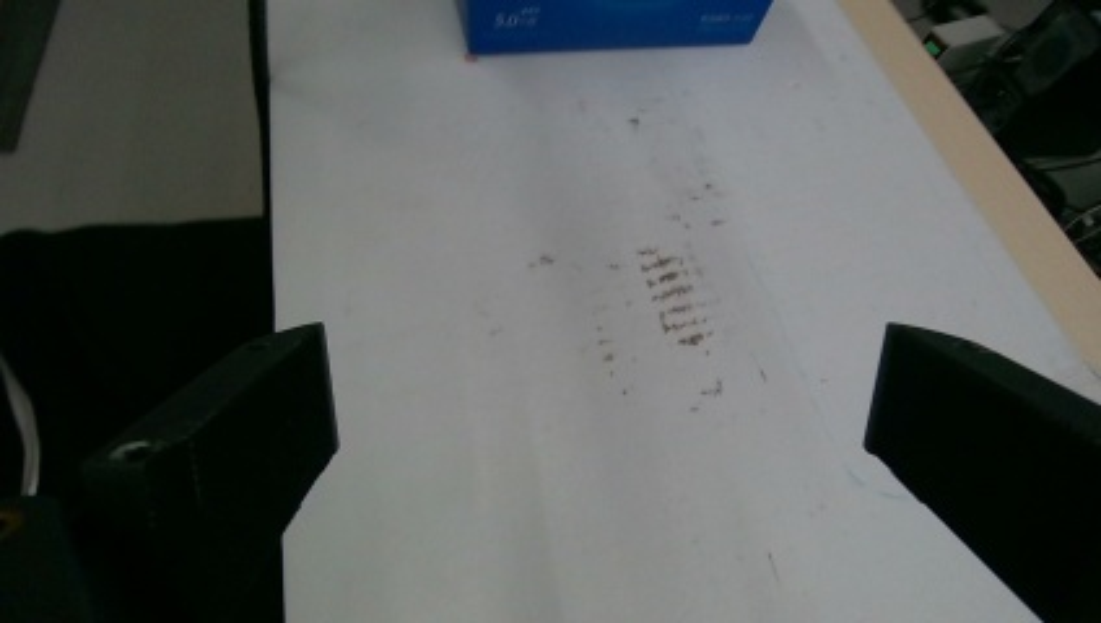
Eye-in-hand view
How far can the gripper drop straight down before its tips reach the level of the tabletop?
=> 20.2 cm.
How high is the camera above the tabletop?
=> 30.5 cm.
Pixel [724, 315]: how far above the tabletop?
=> 0.0 cm.
